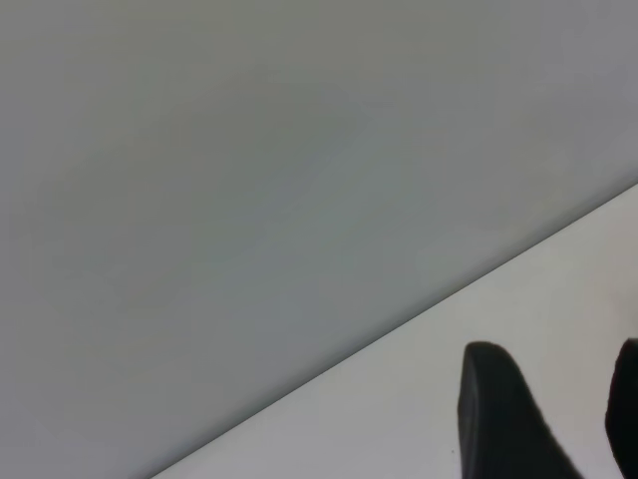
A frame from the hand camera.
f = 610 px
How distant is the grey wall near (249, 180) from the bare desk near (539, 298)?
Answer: around 11.2 inches
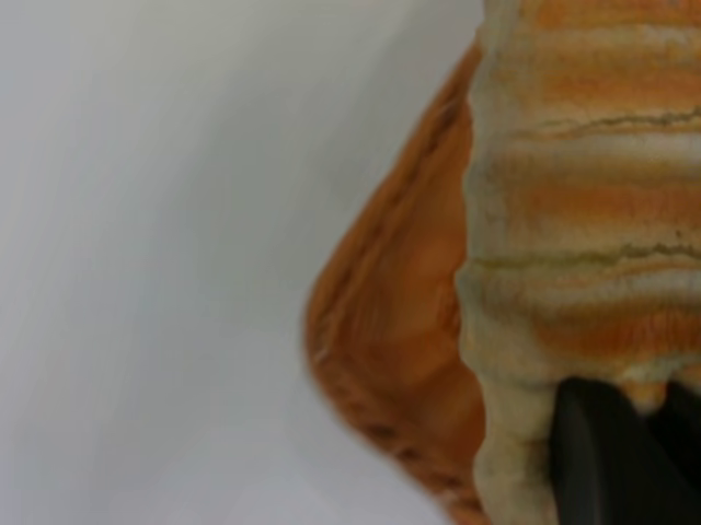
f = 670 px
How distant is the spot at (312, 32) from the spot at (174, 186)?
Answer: around 4.3 inches
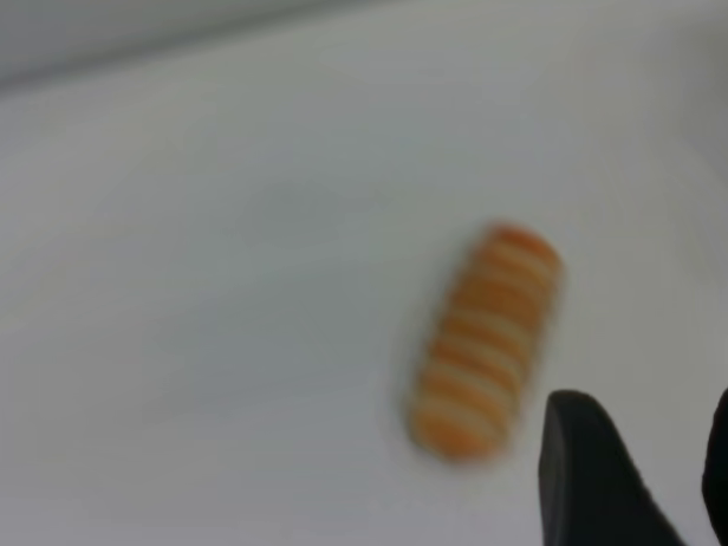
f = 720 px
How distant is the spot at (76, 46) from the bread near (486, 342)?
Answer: around 15.9 inches
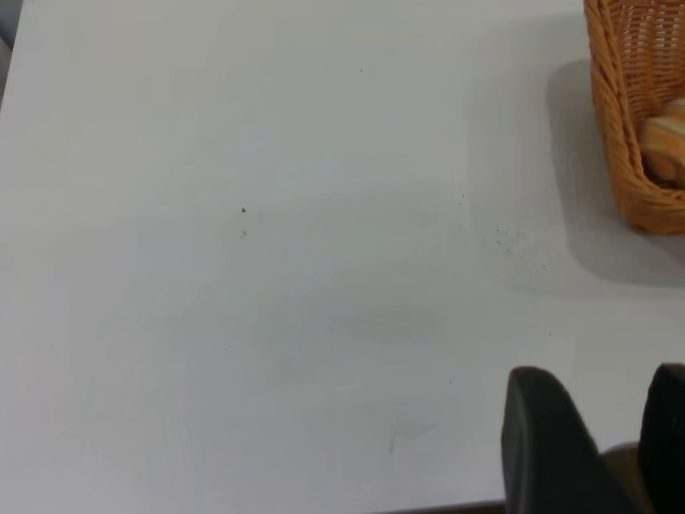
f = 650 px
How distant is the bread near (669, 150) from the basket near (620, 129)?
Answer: around 2.4 inches
